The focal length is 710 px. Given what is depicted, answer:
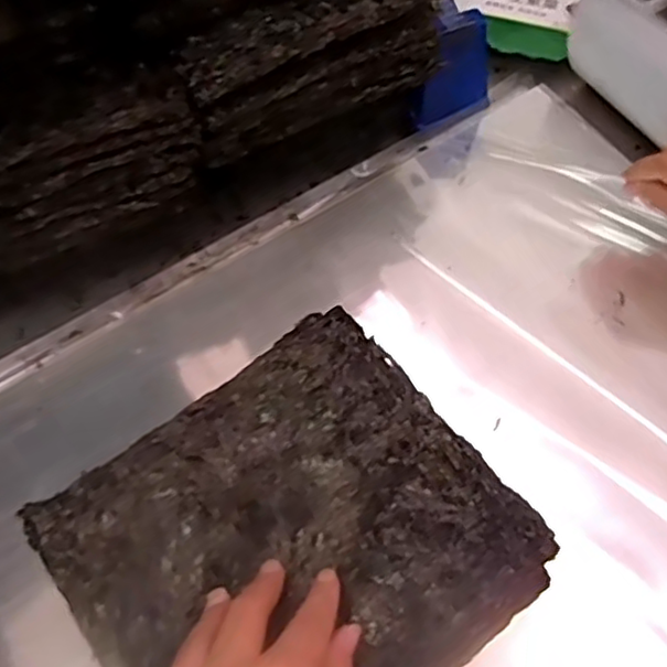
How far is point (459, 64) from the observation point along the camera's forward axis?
1.783 feet

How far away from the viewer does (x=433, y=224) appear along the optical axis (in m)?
0.57

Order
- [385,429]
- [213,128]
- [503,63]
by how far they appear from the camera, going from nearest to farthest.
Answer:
1. [385,429]
2. [213,128]
3. [503,63]

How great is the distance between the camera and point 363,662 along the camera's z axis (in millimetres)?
335

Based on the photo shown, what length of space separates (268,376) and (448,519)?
124mm

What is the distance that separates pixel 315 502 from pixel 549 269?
28.8 centimetres

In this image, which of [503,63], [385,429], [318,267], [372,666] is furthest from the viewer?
[503,63]

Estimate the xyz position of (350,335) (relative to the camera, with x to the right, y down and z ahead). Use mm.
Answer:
(11, 1, 396)

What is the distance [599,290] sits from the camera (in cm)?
54.1

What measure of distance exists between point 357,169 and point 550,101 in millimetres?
182

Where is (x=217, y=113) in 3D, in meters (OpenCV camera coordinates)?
(-0.070, -0.139, 0.445)

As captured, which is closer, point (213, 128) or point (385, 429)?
point (385, 429)

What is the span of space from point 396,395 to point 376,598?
102 millimetres

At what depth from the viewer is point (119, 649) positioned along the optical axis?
1.128 feet

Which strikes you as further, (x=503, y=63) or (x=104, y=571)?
(x=503, y=63)

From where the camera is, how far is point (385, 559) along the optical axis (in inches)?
13.88

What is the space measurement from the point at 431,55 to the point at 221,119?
14.9 centimetres

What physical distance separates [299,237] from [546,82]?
0.26 m

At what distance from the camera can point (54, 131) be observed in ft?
1.34

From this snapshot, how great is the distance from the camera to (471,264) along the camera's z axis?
22.15 inches

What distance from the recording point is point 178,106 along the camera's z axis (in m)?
0.42

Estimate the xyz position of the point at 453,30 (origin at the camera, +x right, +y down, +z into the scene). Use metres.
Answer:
(0.093, -0.229, 0.519)

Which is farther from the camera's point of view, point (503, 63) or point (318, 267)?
point (503, 63)
